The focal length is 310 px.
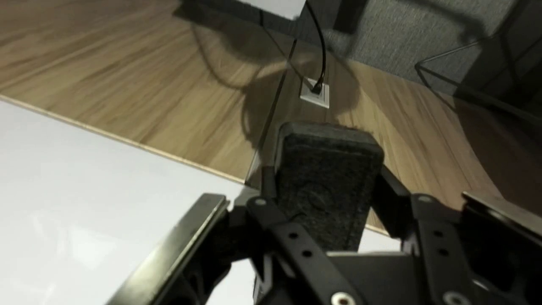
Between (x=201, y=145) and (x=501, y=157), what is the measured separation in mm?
906

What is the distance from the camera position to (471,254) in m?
0.117

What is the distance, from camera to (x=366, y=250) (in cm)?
48.3

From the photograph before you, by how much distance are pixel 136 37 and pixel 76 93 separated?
0.968 ft

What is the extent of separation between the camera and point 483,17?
3.533 ft

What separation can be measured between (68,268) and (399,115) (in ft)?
2.892

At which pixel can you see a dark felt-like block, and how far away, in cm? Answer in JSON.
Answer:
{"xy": [327, 161], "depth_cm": 14.3}

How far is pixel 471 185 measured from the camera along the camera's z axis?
74.2 cm

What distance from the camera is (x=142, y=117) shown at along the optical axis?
1.751ft

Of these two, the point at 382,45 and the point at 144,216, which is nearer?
the point at 144,216

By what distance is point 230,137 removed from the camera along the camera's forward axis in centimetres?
57.6

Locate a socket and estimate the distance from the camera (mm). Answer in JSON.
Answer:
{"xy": [315, 93], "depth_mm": 849}

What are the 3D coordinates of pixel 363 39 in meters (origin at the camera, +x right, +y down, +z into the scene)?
(0.353, -0.429, 1.173)

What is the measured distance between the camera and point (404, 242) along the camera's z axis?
12.7 cm

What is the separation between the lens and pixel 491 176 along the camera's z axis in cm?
80.8

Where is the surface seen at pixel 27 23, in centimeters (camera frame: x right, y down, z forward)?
(-50.0, -26.5, 64.1)

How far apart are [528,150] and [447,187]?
0.611 metres

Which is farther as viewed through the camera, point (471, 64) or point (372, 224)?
point (471, 64)

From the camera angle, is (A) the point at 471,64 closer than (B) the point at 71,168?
No
